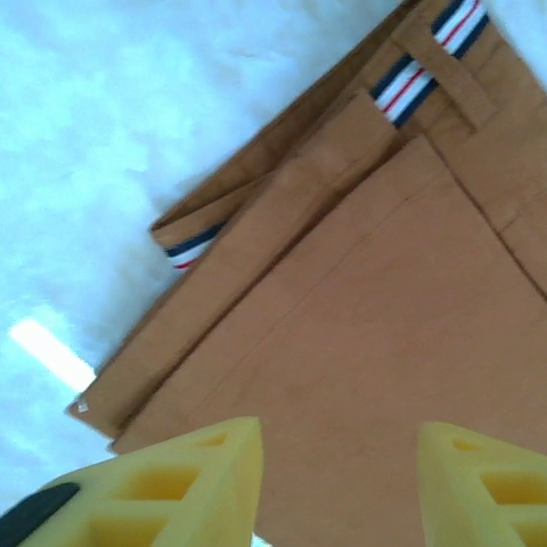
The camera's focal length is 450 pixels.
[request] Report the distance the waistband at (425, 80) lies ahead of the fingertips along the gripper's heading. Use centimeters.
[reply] about 14 cm
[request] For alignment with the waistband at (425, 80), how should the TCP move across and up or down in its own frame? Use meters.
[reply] right by 0.03 m / up by 0.06 m
